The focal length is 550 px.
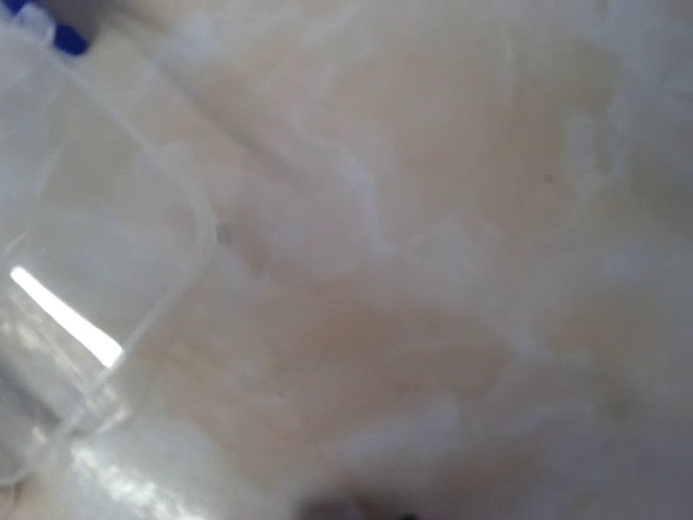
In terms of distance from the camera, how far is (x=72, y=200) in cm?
10.0

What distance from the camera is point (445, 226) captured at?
0.315ft

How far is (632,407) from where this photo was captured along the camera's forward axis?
0.306 feet

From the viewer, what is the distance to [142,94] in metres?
0.100

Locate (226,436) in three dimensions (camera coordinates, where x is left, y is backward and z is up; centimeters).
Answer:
(2.1, -9.7, -3.2)

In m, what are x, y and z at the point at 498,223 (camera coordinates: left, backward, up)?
(-0.028, -0.095, 0.006)

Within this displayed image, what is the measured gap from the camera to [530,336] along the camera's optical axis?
0.095 m

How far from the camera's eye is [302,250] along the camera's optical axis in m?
0.097

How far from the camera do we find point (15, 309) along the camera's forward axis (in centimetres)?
10.0

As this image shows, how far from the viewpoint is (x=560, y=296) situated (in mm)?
95

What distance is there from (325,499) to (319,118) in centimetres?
6.9

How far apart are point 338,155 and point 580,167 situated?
0.044 metres

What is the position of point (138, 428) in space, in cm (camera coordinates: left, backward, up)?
(3.8, -9.8, -3.2)

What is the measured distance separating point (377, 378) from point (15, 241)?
0.076m

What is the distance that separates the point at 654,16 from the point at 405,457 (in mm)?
97

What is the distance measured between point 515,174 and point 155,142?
66mm

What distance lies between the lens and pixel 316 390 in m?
0.097

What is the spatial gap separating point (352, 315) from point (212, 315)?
0.083 ft
